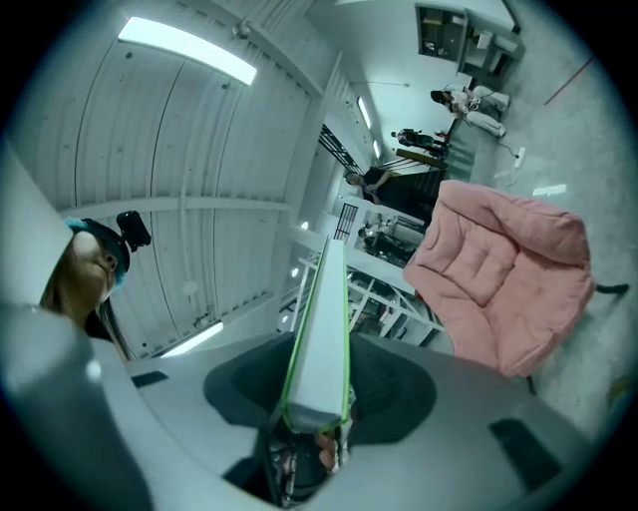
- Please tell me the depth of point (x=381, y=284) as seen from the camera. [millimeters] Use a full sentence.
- The depth of point (x=381, y=284) is 2129 millimeters.
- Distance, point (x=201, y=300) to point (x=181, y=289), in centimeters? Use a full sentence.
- The Euclidean distance from point (x=201, y=300) to point (x=181, y=289) measures 34.3 centimeters.
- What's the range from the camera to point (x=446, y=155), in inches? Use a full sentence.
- In this image, the depth of point (x=446, y=155) is roughly 91.3 inches.
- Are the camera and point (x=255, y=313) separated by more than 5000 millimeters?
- No
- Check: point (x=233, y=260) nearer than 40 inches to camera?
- No
